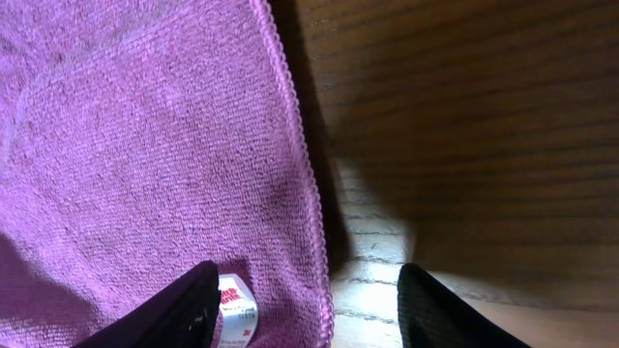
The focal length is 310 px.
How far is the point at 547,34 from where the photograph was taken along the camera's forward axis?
0.08 m

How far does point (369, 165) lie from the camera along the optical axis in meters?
0.10

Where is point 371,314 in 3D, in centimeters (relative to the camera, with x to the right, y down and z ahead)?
(2.3, 5.0, 11.1)

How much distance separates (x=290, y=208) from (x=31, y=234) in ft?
0.49

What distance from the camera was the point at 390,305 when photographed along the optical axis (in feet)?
0.35

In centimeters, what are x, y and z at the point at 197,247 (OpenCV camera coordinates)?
(-4.2, 2.9, 12.2)

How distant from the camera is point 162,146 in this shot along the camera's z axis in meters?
0.12

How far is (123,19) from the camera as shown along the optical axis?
11.1 centimetres

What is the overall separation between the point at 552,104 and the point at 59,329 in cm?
23.2

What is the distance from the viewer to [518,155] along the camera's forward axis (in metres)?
0.08

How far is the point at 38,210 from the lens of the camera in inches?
6.05

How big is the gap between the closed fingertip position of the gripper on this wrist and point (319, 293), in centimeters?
1.1

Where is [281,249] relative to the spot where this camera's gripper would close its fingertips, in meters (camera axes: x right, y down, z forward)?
(-0.008, -0.009, 0.012)

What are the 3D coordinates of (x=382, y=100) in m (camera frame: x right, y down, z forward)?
(0.023, -0.022, 0.093)

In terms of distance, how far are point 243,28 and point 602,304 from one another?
0.422 feet

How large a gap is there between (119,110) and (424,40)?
0.360 feet

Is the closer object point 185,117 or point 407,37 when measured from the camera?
point 407,37

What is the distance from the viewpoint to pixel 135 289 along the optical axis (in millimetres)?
141

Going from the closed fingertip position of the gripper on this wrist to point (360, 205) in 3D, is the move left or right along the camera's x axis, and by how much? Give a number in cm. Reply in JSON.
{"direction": "right", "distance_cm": 1.8}

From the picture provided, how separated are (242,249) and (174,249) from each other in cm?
3.3

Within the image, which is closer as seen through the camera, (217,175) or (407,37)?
(407,37)

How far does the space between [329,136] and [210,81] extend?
1.70 inches

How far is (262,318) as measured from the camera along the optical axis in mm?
118

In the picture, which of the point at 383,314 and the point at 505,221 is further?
the point at 383,314

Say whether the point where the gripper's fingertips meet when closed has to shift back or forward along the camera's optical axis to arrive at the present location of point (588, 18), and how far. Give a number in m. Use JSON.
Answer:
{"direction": "back", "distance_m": 0.022}
